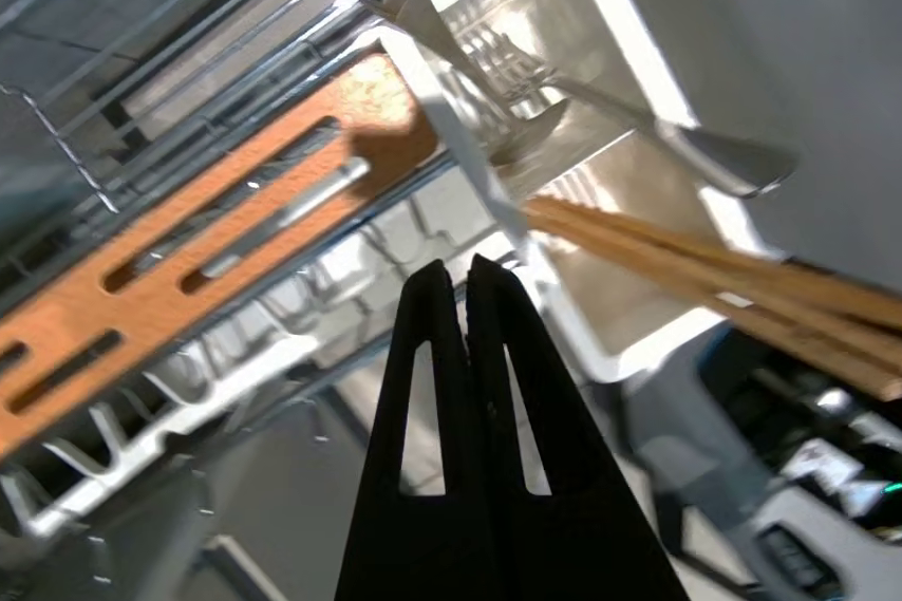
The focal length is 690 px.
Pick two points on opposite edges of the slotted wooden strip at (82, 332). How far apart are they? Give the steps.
Actual size ≈ 4.8 cm
Edge pixels: (49, 285), (116, 379)
Size in pixels = √((116 − 49)² + (379 − 285)²) = 115 px
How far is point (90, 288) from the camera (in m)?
0.284
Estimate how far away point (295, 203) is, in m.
0.270
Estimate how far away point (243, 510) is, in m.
0.512
